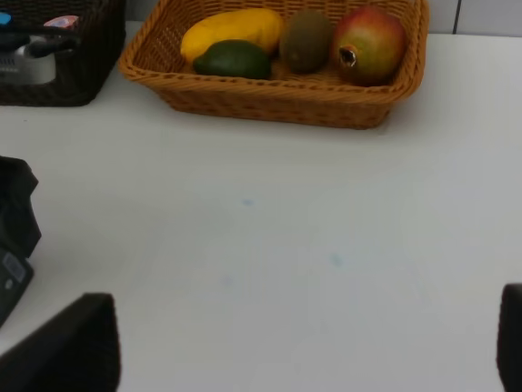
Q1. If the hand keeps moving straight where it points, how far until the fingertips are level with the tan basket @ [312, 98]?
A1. Close to 39.6 centimeters.

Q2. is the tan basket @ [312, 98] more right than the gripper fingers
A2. Yes

